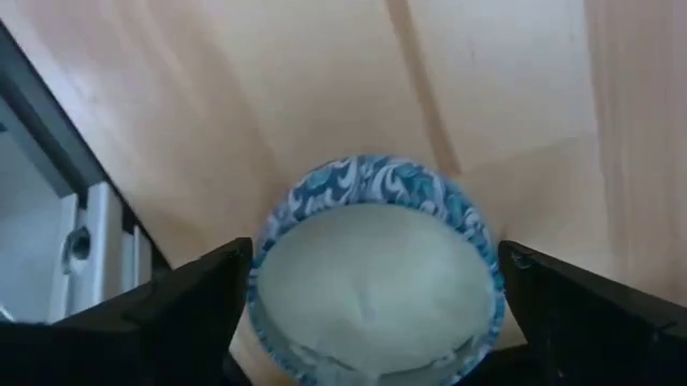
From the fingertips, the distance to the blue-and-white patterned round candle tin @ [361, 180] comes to 3.3 centimeters.
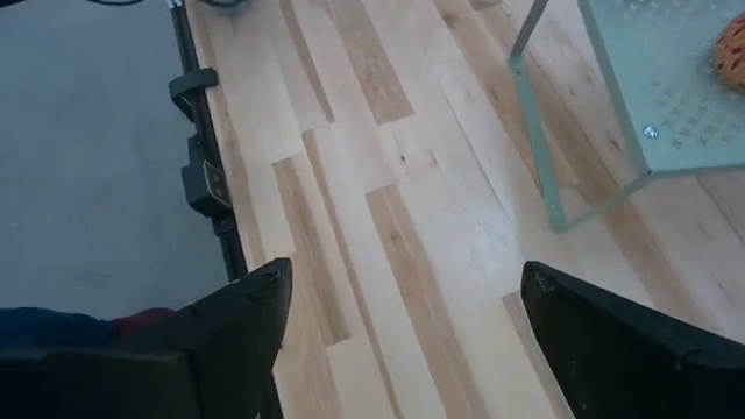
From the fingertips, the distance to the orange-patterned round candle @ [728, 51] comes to 28.8 centimeters.
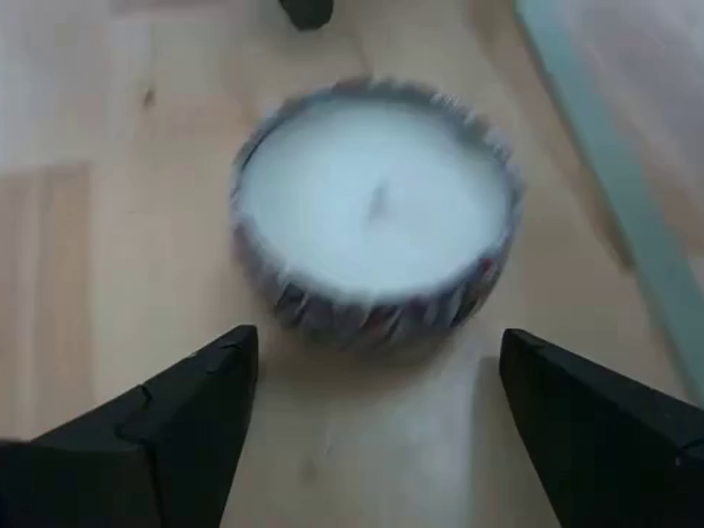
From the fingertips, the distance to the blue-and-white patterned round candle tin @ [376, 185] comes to 3.7 centimeters.
